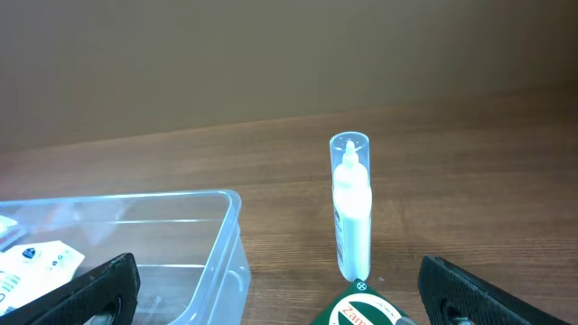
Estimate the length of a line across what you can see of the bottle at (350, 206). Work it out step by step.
Actual span ≈ 2.8 cm
Endpoints: (334, 207), (371, 205)
Apparent span = √((371 − 334)² + (207 − 205)²) = 37 px
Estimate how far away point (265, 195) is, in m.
0.408
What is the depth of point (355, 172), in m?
0.209
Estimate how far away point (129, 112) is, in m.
0.636
